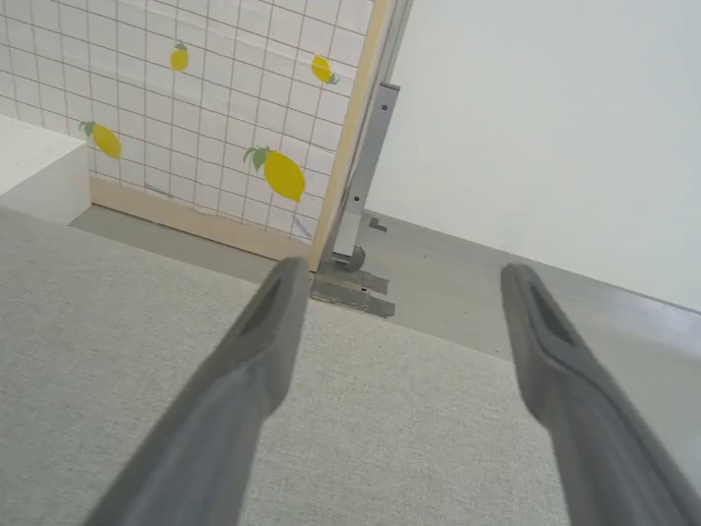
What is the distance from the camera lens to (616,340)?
3.743ft

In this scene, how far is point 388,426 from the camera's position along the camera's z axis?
1.194 feet

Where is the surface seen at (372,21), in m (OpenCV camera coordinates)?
(0.034, -0.374, 0.726)

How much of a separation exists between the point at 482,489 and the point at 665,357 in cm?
102.8

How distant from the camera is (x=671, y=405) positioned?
1.009 meters

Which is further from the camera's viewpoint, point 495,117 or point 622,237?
point 622,237

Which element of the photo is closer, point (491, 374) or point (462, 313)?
point (491, 374)

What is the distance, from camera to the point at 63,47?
0.842 meters

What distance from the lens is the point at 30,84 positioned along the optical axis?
896 millimetres

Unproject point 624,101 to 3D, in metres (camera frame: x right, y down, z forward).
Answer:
(0.538, -0.315, 0.893)

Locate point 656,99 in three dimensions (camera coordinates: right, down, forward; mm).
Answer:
(596, -317, 880)

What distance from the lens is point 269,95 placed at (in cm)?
82.7

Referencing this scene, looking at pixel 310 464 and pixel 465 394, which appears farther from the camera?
pixel 465 394

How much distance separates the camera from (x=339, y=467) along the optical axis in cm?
32.8

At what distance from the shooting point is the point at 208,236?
3.375ft

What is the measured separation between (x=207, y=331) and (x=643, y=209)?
3.271ft

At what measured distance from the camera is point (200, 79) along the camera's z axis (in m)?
0.832

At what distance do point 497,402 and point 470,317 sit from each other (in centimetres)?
65.9

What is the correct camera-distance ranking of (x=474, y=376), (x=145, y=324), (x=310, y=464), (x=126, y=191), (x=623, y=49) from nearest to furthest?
(x=310, y=464), (x=145, y=324), (x=474, y=376), (x=623, y=49), (x=126, y=191)

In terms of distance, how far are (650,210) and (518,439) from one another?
0.860 m

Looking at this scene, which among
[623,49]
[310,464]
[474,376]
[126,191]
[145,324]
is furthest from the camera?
[126,191]

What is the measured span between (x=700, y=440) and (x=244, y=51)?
1143 millimetres

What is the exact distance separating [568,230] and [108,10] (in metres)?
1.004
